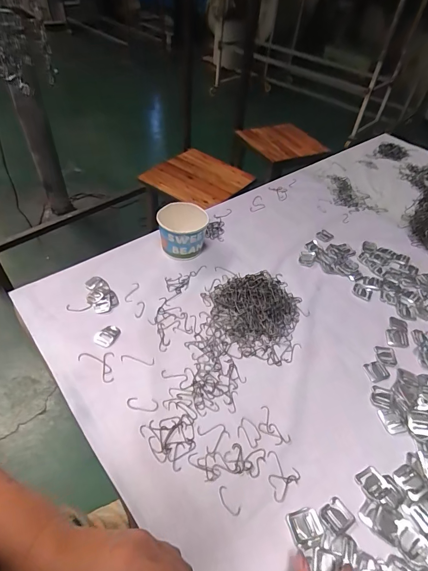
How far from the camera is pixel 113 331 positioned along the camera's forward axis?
53.0cm

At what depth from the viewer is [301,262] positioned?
2.190ft

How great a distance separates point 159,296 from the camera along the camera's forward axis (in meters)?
0.585

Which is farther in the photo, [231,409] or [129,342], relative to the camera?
[129,342]

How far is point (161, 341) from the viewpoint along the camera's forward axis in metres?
0.531

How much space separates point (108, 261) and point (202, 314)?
217 mm

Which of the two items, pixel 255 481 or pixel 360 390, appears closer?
pixel 255 481

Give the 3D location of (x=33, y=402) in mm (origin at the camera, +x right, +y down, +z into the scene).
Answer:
(-653, 423, 1223)

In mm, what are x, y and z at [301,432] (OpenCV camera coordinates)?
(116, 195, 449)

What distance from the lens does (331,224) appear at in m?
0.759

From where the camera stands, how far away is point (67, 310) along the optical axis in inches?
21.87

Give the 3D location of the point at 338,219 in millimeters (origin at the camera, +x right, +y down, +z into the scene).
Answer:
(285, -152, 773)

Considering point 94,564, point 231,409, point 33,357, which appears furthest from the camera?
point 33,357

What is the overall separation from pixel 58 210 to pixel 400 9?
2391 millimetres

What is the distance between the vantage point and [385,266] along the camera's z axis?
2.211 feet

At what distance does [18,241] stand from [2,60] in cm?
61.9

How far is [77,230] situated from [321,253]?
1.612 meters

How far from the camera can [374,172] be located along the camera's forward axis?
94.2 centimetres

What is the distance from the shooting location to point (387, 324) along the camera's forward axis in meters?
0.580

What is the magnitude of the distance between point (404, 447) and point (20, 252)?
1.811 meters

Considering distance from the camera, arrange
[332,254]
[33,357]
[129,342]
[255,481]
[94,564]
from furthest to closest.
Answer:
[33,357]
[332,254]
[129,342]
[255,481]
[94,564]

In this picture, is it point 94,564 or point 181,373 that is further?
point 181,373

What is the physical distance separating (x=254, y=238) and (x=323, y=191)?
27.4cm
